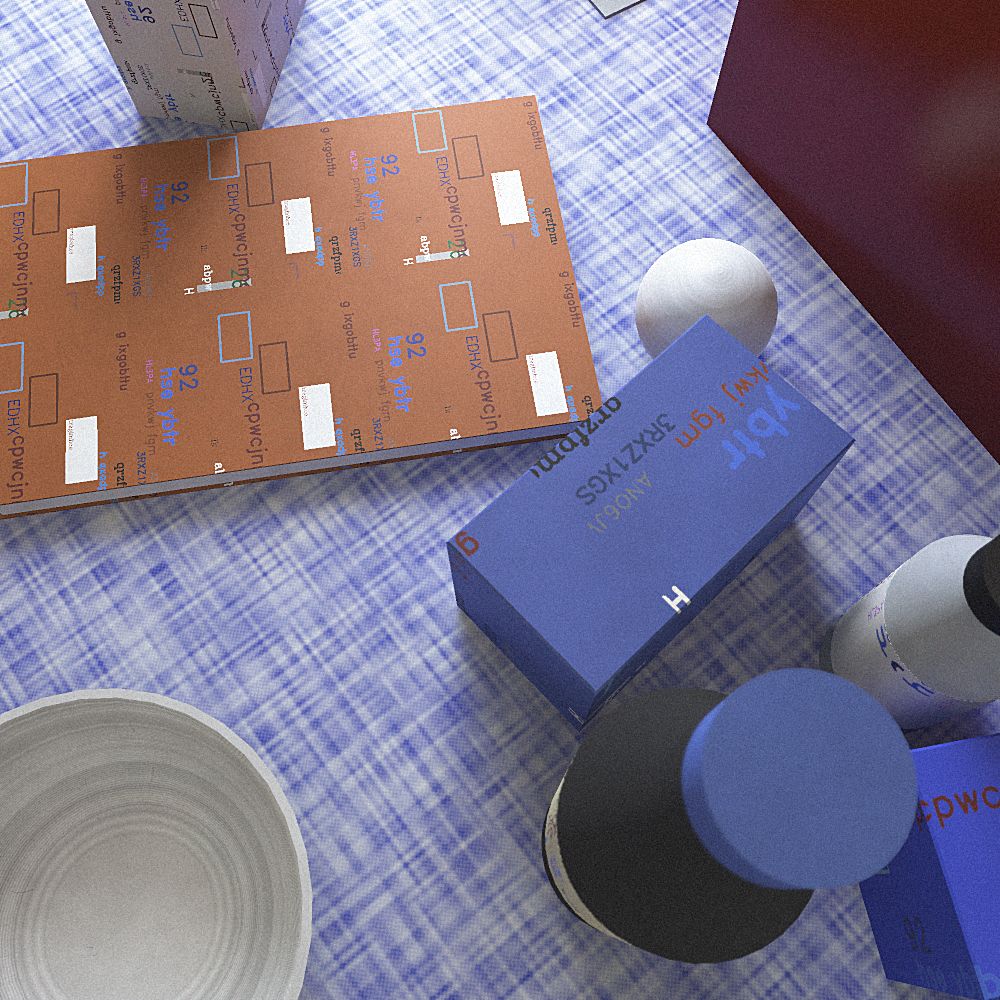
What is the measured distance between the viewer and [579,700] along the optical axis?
0.324 meters

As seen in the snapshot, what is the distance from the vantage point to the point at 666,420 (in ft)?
1.084

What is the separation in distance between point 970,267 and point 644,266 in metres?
0.135

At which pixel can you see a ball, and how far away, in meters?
[708,290], 0.374 meters

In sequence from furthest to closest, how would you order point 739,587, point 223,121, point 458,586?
point 223,121, point 739,587, point 458,586

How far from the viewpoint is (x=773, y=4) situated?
15.34 inches

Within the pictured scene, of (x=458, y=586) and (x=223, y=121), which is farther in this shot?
(x=223, y=121)

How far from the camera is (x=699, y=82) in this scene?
1.581 ft

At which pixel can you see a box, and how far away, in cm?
(641, 517), 31.8 cm

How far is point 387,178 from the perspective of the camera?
44.4 centimetres

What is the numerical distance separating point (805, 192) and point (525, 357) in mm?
145

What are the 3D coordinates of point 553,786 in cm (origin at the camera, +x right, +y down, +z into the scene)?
(2.0, 10.4, 36.1)

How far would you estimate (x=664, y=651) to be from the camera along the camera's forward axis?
379mm

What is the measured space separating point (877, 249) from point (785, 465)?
0.454ft

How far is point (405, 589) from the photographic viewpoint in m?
0.389

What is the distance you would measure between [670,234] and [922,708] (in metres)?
0.235

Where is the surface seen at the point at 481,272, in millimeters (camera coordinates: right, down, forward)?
(-8, -98, 426)

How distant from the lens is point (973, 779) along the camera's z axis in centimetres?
28.8

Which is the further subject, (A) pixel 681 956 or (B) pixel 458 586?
(B) pixel 458 586
